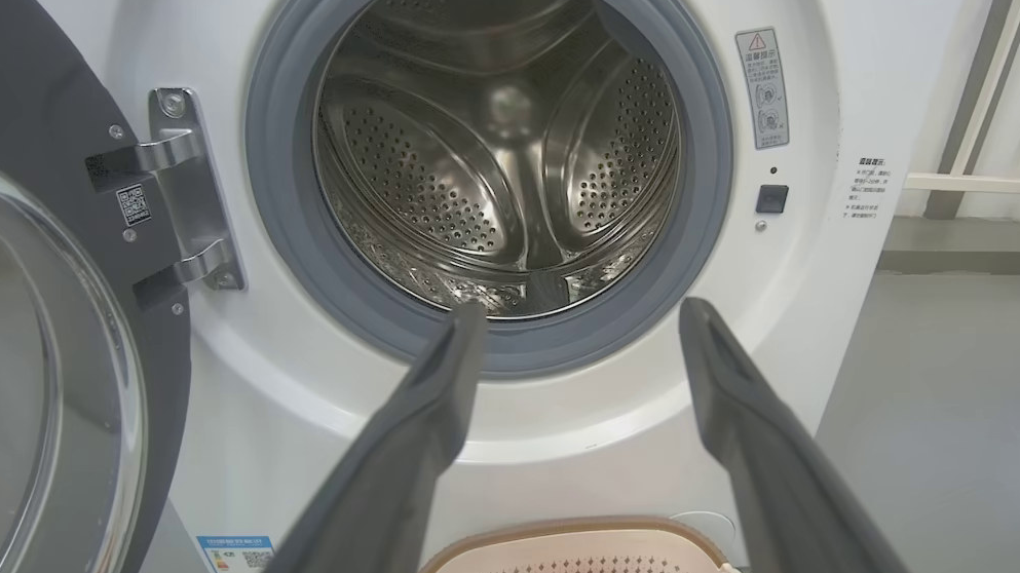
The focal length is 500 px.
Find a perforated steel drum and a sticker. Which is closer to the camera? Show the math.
Perforated steel drum: pixel (496, 139), depth ≈ 66.6 cm
Sticker: pixel (757, 41), depth ≈ 31.3 cm
Comparison: 31.3 < 66.6
Closer to the camera: sticker
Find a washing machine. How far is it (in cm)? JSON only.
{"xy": [227, 224], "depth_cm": 32.0}
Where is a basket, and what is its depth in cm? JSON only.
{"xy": [643, 558], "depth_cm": 47.0}
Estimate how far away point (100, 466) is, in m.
0.20
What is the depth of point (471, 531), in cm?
45.6
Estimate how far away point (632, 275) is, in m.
0.41
